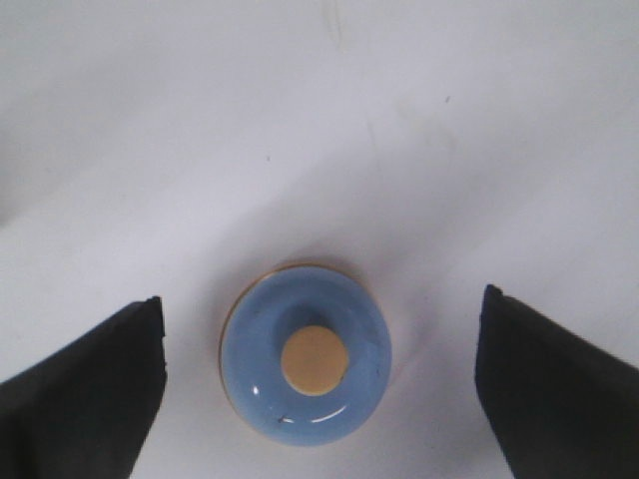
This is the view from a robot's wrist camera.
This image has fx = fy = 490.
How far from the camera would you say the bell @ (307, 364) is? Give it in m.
0.150 m.
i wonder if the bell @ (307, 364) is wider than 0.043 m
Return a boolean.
True
